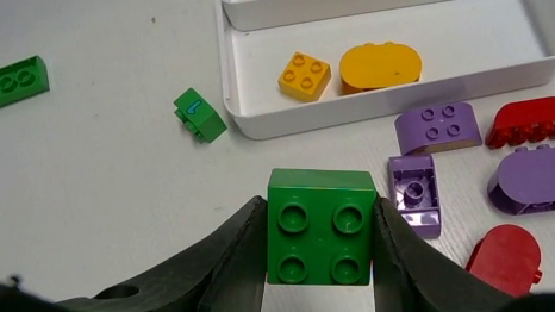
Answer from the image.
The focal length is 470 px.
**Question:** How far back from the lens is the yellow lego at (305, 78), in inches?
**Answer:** 14.5 in

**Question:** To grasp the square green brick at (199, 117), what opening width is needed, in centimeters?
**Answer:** 2.4 cm

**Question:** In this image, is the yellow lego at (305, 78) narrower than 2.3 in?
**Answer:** yes

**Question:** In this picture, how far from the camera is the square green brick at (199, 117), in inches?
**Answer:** 14.0 in

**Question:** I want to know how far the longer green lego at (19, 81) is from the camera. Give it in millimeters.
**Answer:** 403 mm

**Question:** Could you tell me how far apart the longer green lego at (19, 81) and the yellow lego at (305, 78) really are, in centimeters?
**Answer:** 25.5 cm

